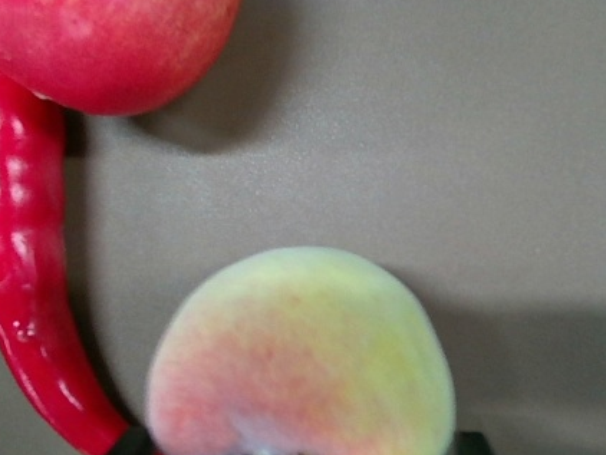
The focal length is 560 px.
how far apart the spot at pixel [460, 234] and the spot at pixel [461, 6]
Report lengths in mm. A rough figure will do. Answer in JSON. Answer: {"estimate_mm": 75}
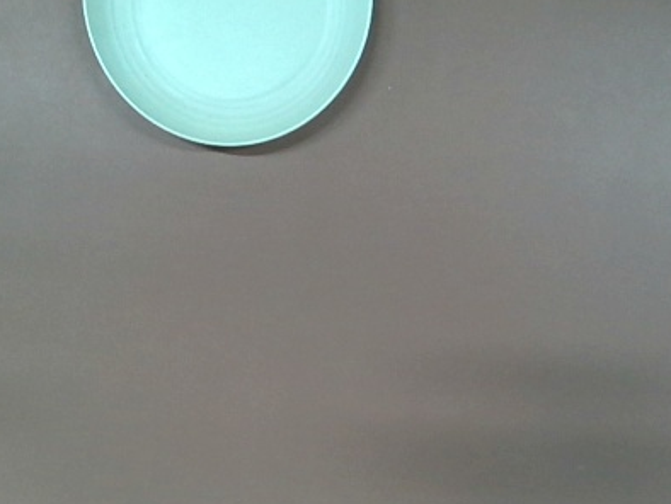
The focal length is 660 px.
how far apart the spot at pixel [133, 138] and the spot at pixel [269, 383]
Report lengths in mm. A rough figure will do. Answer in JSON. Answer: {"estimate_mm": 240}
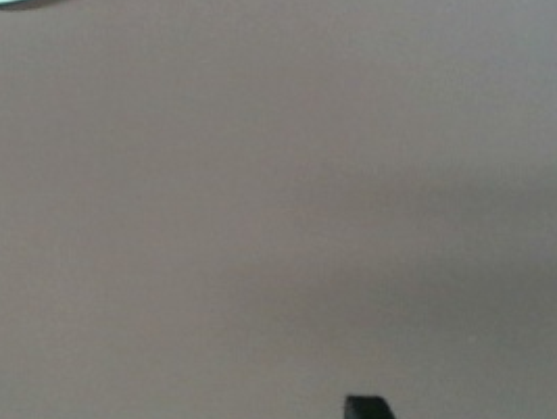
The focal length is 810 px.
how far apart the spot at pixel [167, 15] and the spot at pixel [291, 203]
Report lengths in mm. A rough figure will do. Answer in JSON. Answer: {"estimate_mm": 160}
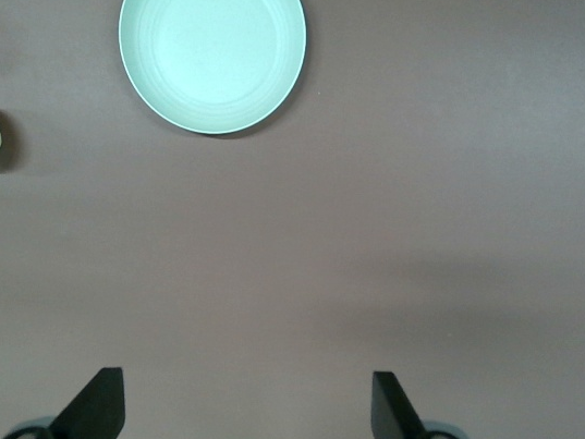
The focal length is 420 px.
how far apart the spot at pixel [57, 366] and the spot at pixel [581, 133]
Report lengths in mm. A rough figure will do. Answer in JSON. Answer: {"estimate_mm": 783}
